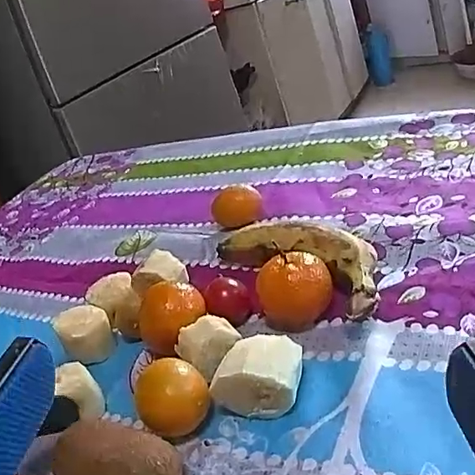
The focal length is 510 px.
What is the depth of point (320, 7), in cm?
213.5
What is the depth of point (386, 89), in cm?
265.9
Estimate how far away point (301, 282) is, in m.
0.273
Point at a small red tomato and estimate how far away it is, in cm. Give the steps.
Pixel: (224, 297)
Opposite edges: (206, 288), (252, 310)
Size in pixels = √((252 − 206)² + (310 − 288)²) = 51 px
Real size ≈ 3.0 cm
Distance from the camera = focal length × real size / size in pixels = 510 × 3.0 / 51 = 30.0 cm
